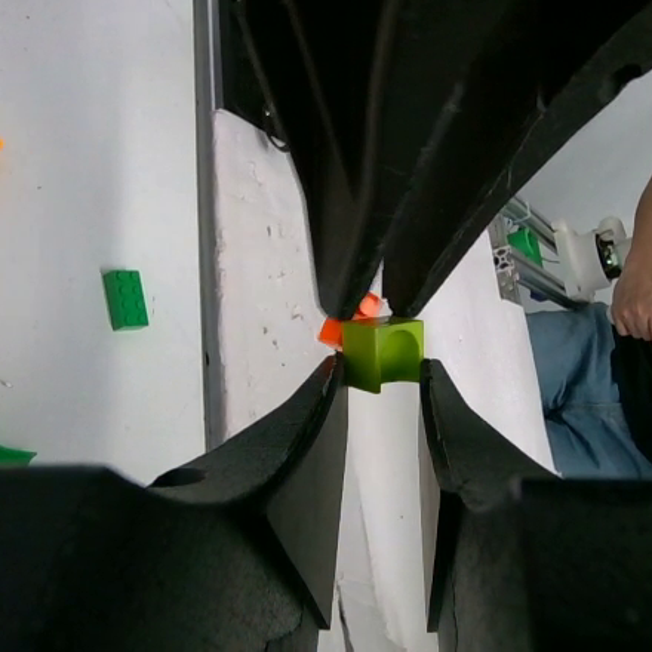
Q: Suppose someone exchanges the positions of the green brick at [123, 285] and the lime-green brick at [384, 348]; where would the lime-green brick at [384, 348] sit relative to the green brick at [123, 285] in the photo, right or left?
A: left
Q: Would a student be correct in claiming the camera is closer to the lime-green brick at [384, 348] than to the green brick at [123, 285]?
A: yes
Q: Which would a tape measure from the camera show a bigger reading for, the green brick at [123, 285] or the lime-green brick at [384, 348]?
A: the green brick
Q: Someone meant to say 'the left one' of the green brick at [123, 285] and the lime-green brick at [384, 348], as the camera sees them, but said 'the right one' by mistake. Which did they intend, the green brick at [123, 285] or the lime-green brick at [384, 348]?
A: the green brick
